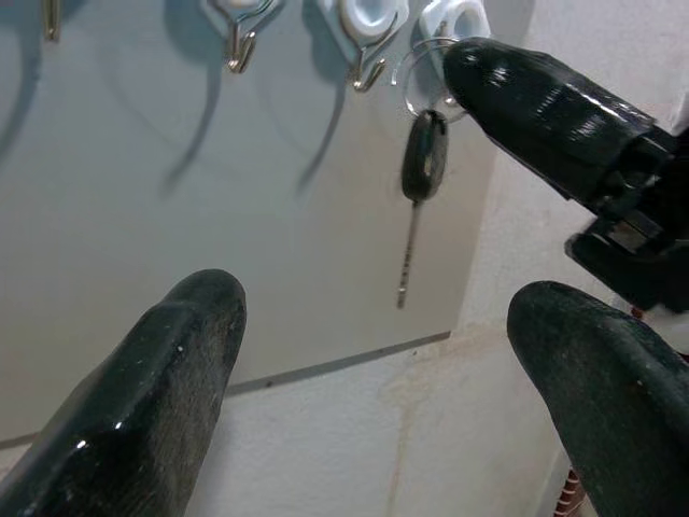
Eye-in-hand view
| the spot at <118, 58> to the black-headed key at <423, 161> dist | 117 mm. |
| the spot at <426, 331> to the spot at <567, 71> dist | 213 mm. |
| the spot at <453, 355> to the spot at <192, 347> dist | 305 mm. |
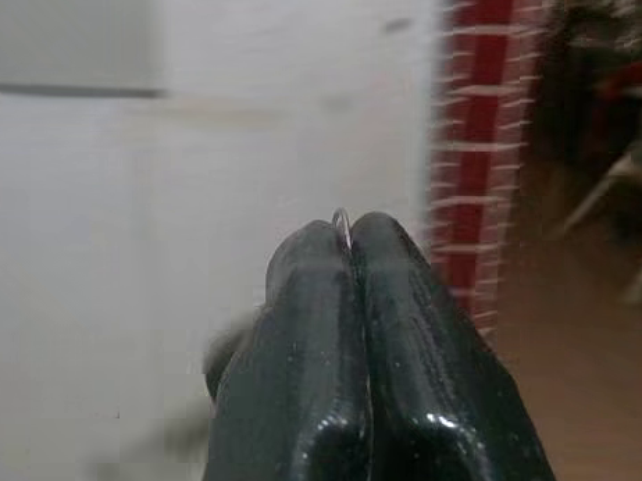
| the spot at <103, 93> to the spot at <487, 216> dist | 390 mm. |
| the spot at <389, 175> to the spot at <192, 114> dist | 203 mm. |
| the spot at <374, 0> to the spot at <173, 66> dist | 197 mm. |
